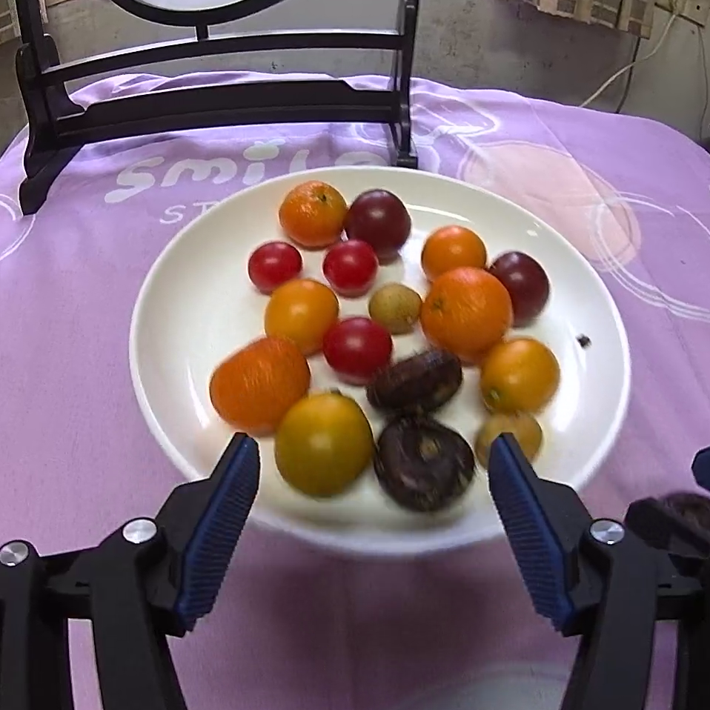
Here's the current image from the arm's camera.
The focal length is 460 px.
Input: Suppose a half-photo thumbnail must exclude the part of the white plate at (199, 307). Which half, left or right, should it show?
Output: right
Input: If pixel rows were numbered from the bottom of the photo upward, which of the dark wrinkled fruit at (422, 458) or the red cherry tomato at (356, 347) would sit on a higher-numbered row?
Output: the red cherry tomato
